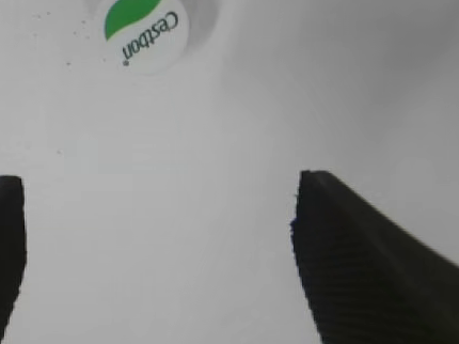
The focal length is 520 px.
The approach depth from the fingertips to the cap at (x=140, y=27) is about 4.2 centimetres.
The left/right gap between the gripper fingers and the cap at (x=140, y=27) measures 0.6 centimetres left.
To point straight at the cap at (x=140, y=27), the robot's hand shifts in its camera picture up.
